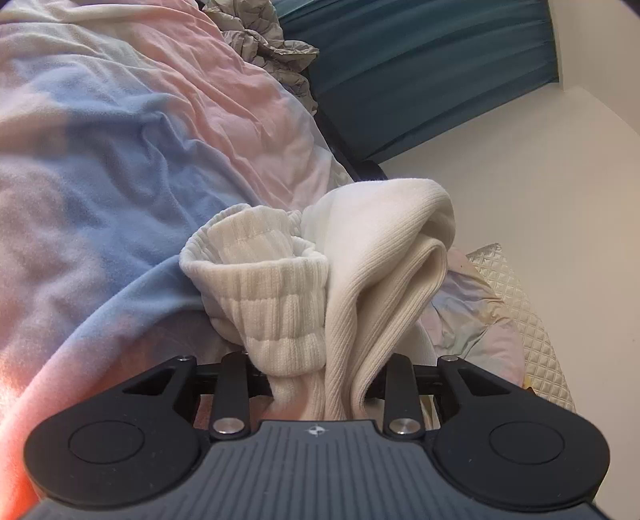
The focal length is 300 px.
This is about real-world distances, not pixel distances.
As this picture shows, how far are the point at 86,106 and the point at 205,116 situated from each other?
132 mm

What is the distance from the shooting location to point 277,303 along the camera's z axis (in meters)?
0.091

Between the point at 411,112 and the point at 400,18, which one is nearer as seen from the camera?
the point at 400,18

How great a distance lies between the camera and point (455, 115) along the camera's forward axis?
1.639 m

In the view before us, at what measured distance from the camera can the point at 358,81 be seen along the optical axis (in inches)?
54.75

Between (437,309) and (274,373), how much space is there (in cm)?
86.4

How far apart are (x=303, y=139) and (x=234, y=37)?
0.682 meters

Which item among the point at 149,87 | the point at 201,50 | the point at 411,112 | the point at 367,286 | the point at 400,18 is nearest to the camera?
the point at 367,286

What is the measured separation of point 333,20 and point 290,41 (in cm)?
37.1

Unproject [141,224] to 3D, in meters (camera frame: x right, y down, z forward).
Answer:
(-0.081, -0.020, 0.122)

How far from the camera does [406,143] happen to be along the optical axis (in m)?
1.791

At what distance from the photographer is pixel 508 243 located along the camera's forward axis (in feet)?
4.064

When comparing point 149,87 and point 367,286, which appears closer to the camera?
point 367,286

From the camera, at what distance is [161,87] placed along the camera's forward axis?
0.549ft

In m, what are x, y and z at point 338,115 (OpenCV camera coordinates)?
(0.126, -0.872, 1.554)

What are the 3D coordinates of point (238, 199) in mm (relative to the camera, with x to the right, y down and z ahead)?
(-61, -53, 224)

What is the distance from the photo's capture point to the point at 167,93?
16.8 cm

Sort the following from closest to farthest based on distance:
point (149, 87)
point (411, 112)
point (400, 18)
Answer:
point (149, 87) < point (400, 18) < point (411, 112)

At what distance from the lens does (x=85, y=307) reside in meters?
0.077

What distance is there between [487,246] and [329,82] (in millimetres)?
1145

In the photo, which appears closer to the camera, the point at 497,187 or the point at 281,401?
the point at 281,401

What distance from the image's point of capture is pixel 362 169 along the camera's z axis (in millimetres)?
1797

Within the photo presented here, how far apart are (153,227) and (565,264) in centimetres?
152.4
